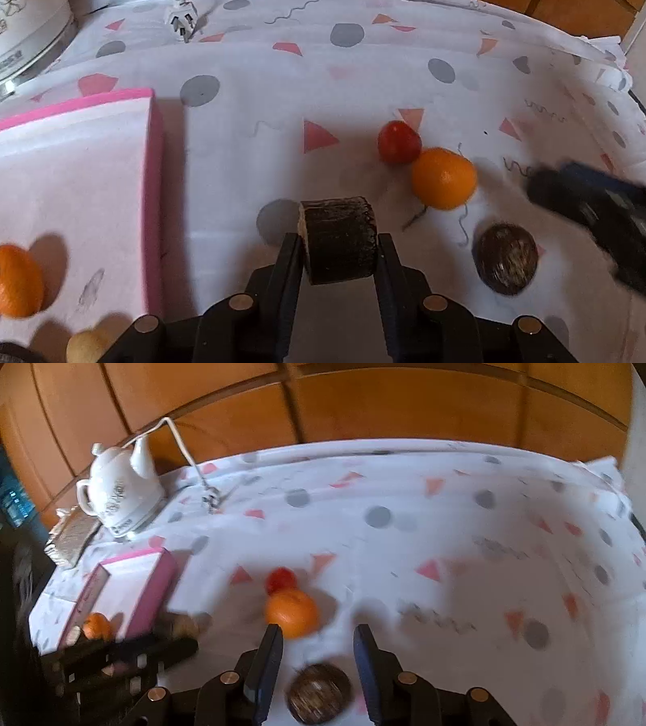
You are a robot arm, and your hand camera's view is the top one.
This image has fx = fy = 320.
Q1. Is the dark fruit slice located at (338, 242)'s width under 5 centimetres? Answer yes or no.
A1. yes

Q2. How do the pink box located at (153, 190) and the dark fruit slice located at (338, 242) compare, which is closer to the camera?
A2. dark fruit slice

